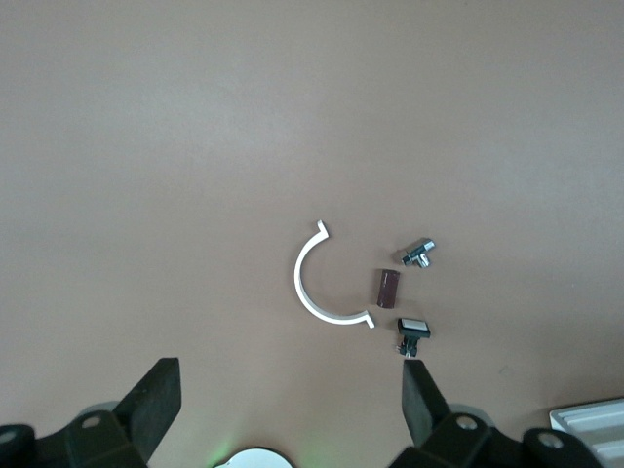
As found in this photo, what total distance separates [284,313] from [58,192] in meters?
0.447

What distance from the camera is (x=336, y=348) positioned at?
0.668m

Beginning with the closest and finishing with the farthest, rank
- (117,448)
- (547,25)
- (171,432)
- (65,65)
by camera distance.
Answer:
(117,448)
(547,25)
(65,65)
(171,432)

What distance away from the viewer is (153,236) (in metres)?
0.655

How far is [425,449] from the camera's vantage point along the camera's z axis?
9.2 centimetres

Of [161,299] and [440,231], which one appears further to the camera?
[161,299]

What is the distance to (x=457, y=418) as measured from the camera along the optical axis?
10.8cm

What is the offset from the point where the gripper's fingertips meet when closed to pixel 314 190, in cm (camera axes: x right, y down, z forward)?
(0.9, -14.1, 46.4)

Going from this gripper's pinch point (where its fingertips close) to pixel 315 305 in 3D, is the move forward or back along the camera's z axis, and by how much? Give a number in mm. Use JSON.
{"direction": "forward", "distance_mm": 491}

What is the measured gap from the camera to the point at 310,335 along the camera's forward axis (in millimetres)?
667

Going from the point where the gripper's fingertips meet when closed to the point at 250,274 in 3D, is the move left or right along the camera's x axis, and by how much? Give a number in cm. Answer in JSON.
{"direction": "left", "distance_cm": 10.2}

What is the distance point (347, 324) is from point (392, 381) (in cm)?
14.2

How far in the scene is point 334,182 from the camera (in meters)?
0.624

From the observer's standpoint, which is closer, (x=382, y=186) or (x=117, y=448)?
(x=117, y=448)

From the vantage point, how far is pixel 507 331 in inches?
25.44

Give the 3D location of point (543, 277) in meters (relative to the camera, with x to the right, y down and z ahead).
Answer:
(0.383, 0.066, 0.628)

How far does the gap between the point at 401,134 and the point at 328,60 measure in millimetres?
164

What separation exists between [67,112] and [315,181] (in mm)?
433

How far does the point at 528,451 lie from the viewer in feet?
0.312

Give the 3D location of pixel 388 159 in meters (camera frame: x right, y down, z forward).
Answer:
(0.119, -0.128, 0.614)

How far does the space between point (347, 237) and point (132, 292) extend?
397 mm

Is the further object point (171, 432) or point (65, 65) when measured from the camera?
point (171, 432)

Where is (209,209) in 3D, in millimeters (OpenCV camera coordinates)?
(-180, -49, 642)

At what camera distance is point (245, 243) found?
2.126ft

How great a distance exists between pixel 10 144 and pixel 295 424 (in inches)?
27.74

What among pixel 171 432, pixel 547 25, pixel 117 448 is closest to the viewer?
pixel 117 448

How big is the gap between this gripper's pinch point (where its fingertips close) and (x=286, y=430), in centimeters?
61.1
